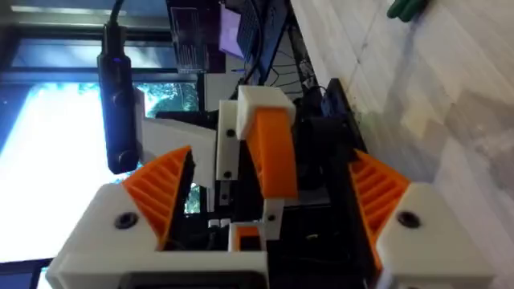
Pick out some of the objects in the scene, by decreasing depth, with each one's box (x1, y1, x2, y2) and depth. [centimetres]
- window: [0, 31, 204, 263]; 313.1 cm
- purple paper: [219, 5, 243, 59]; 172.0 cm
- black keyboard: [237, 0, 267, 62]; 113.9 cm

